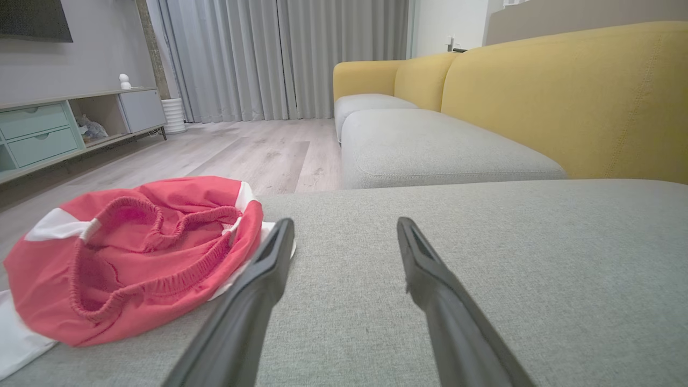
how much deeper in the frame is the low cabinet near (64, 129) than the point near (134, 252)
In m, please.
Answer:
1.33
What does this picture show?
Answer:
A living room seen from just above a grey cushioned surface, with two gripper fingers in front, a crumpled red and white piece of fabric on the left, a yellow and grey sofa, a low cabinet and grey curtains.
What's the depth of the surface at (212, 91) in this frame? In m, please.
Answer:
3.39
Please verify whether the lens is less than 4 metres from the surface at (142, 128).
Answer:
yes
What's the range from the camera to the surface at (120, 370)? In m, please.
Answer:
0.18
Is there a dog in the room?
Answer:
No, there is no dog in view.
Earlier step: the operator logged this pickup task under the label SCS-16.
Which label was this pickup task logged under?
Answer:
It was logged under the label SCS-16.
